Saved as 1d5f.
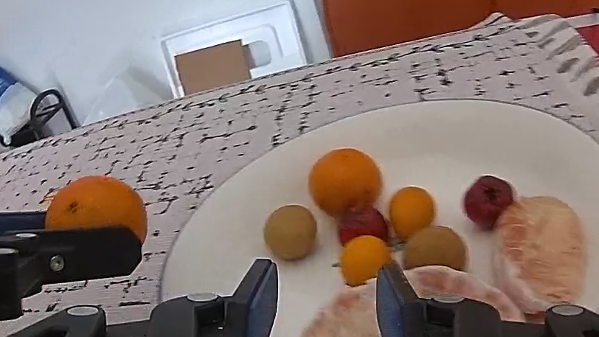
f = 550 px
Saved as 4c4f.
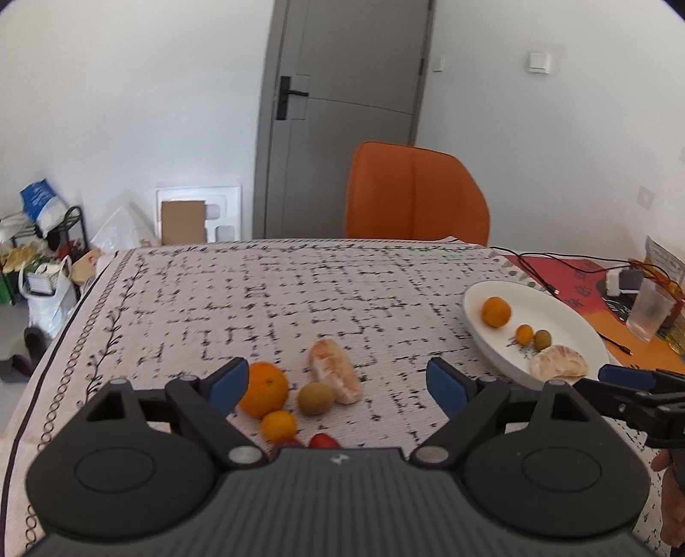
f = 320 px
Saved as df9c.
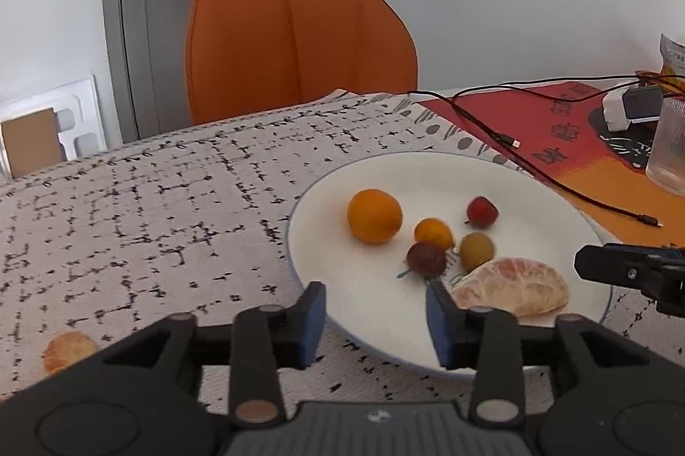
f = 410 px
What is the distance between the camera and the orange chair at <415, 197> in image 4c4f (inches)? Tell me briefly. Estimated at 33.7 inches.
